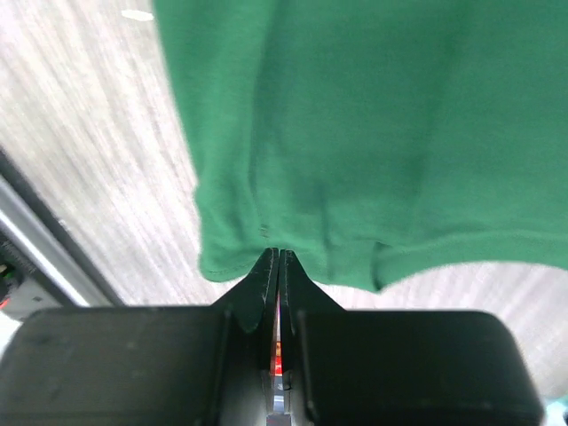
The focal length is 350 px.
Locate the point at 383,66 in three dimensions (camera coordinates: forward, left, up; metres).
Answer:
(0.118, -0.034, 0.050)

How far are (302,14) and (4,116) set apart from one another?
149mm

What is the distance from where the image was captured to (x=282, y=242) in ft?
0.57

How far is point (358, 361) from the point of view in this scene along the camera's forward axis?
0.03 m

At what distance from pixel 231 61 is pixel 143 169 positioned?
3.26 inches

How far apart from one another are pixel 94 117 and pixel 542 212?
207 millimetres

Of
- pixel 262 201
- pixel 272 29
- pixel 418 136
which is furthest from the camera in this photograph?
pixel 262 201

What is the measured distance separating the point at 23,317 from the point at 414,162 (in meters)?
0.35

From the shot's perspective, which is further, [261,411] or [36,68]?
[36,68]

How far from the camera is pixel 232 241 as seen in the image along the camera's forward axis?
0.578 ft

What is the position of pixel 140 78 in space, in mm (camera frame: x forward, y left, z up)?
(140, 59, 55)

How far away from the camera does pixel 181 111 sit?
14.1cm

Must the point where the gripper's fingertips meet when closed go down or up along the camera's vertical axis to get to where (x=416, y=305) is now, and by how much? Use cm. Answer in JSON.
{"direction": "down", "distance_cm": 4.7}

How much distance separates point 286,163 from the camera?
0.15 metres

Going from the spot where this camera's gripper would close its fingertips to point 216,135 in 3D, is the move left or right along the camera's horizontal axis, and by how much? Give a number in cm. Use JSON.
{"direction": "left", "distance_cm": 2.5}

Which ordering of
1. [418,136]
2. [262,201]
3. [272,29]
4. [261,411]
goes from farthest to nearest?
[262,201], [418,136], [272,29], [261,411]

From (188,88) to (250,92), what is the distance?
0.083 ft

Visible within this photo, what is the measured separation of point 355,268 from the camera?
0.19 metres

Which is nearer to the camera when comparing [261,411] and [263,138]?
[261,411]

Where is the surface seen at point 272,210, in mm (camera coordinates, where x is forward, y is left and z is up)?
(161, 6, 1)

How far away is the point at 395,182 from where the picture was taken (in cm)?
14.7

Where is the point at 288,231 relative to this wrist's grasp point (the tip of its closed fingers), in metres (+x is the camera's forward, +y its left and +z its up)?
(0.017, -0.004, 0.009)

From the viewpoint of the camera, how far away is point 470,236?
0.560 feet

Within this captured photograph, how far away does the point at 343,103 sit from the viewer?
0.421ft

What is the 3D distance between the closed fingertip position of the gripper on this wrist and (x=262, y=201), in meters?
0.03

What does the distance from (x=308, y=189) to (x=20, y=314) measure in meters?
0.31

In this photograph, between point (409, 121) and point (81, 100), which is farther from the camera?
point (81, 100)
